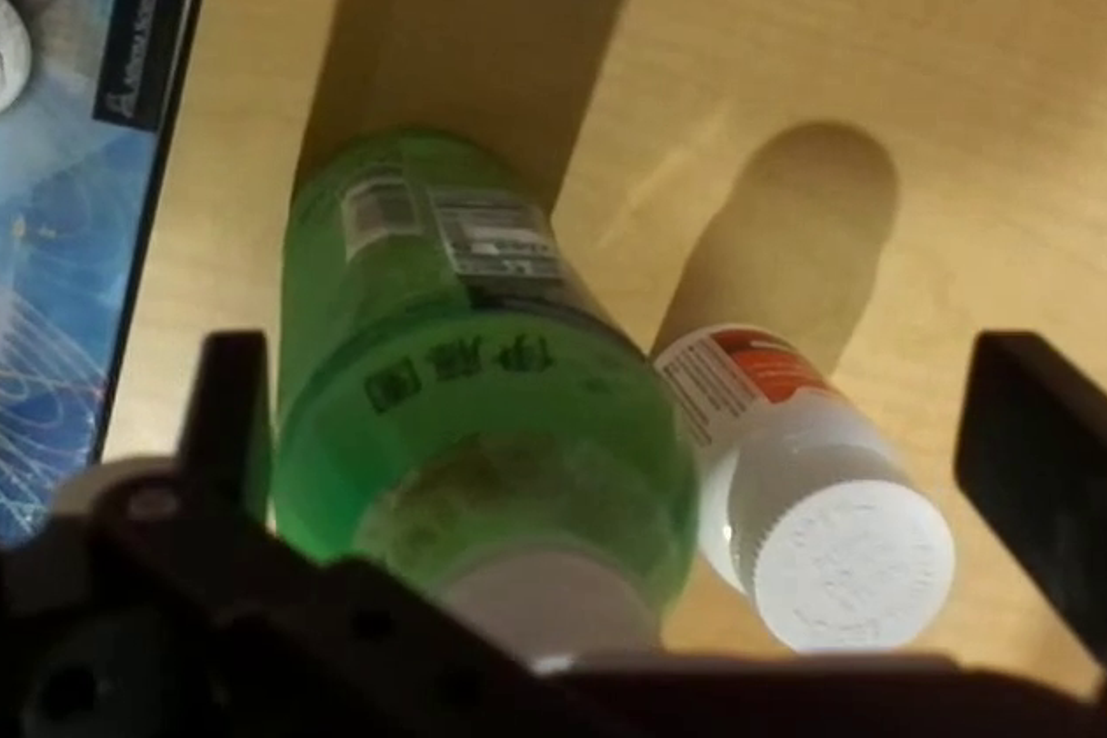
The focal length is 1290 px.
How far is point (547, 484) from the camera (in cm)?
16.8
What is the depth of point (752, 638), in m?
0.380
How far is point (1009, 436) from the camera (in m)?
0.150
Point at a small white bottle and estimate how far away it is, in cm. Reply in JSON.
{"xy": [823, 531], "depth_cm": 26.9}
